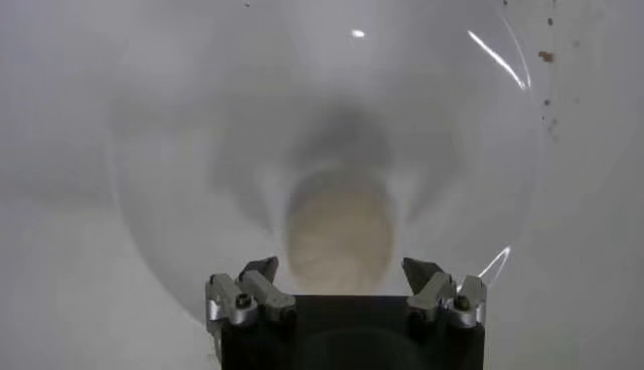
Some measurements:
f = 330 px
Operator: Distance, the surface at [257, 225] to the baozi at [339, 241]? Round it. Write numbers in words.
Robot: Seven centimetres
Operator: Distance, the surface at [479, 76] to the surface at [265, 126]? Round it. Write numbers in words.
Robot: Seventeen centimetres
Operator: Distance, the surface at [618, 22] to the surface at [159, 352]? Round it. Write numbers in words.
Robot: Forty-seven centimetres
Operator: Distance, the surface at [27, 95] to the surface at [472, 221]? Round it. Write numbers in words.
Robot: Thirty-five centimetres
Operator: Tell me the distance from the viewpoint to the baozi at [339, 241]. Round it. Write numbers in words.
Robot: Twenty-six centimetres
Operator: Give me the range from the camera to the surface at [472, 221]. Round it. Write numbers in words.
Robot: Twenty-seven centimetres
